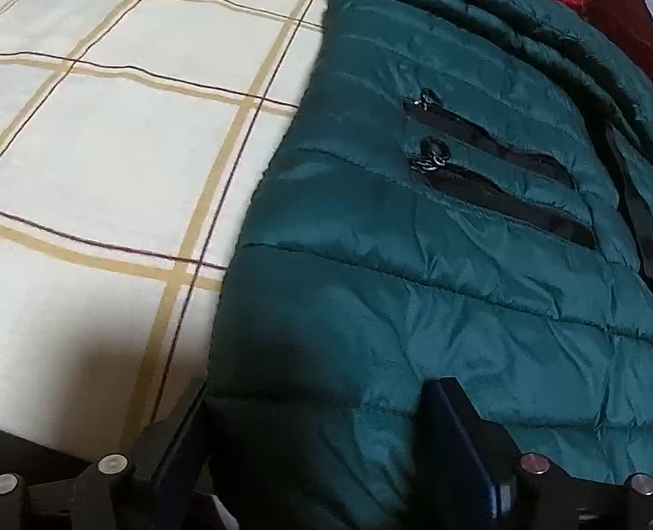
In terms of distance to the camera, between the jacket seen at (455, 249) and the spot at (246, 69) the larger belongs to the spot at (246, 69).
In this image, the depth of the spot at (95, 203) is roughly 13 cm.
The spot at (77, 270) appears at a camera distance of 12 cm.
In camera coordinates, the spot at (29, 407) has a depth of 10 cm.
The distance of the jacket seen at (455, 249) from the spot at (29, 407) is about 15 cm.
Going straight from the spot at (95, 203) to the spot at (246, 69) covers 11 cm.
